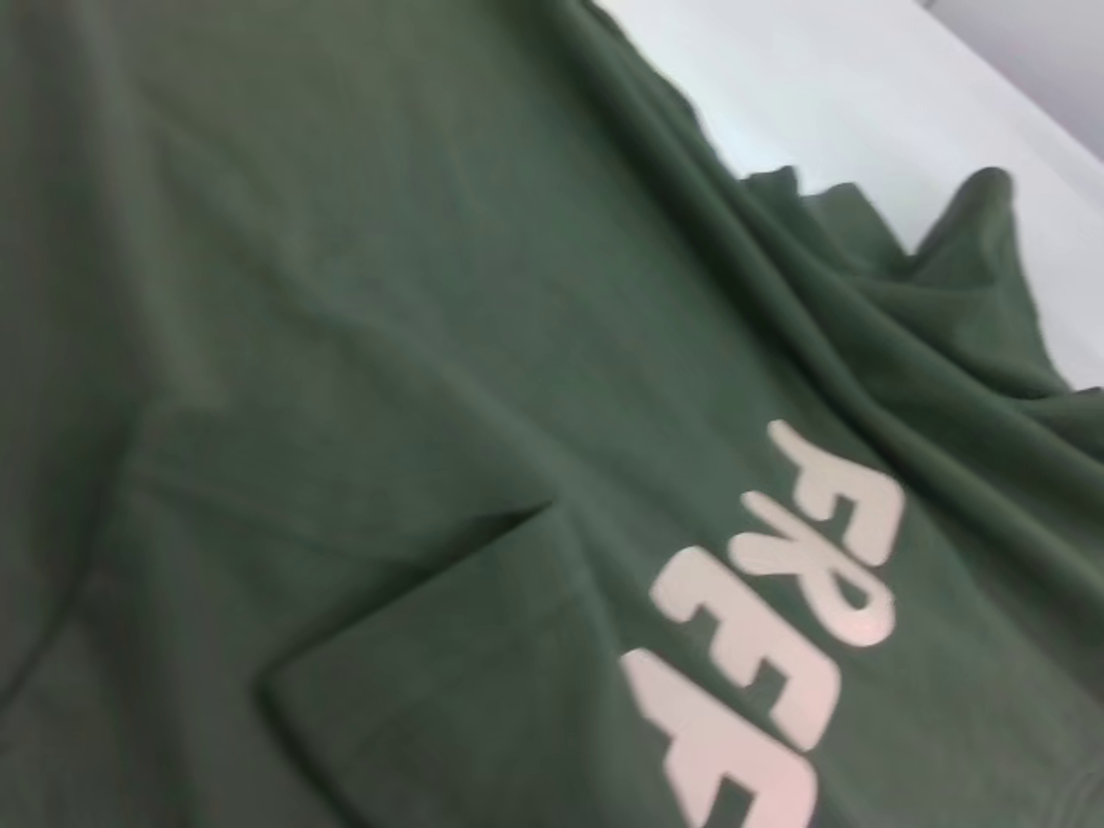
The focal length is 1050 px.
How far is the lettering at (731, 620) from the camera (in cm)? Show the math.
Physical size ≈ 5.3 cm
Edge pixels: (671, 560), (828, 718)
Size in pixels = √((828 - 671)² + (718 - 560)²) = 223 px
Distance = focal length × physical size / size in pixels = 1050 × 5.3 / 223 = 25.0 cm
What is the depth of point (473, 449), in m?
0.26
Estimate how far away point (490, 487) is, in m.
0.25
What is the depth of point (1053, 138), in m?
0.65
